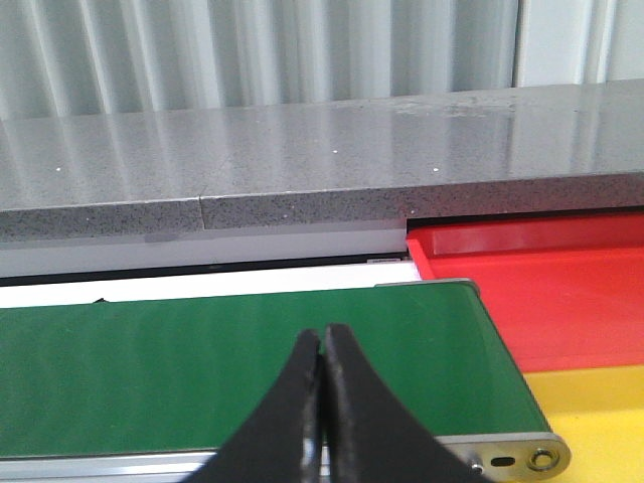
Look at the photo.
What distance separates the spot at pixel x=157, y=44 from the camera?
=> 42.3 inches
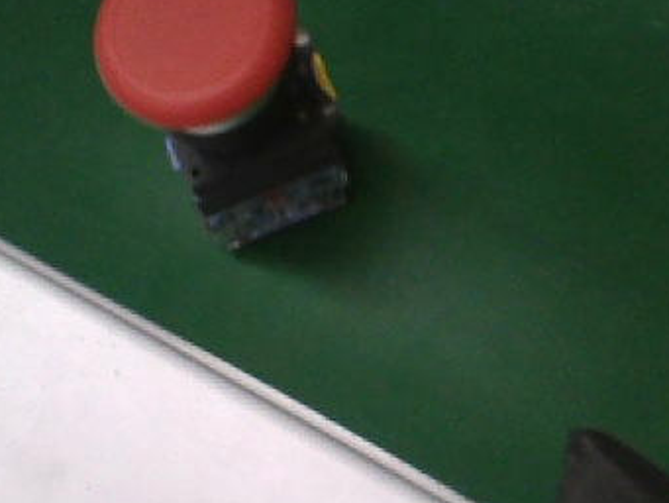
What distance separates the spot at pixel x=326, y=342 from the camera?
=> 9.0 inches
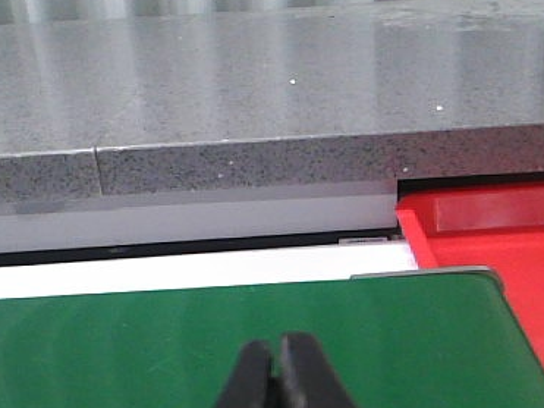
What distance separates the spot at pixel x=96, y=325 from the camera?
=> 14.1 inches
